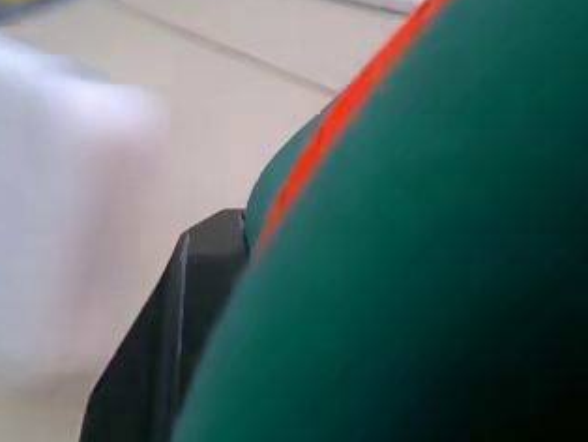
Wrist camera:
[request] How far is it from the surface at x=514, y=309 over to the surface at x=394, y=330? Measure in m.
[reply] 0.008 meters
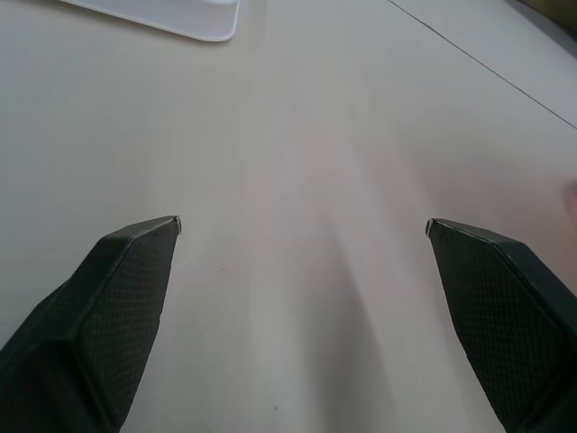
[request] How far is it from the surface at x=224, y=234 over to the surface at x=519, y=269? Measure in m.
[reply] 0.088 meters
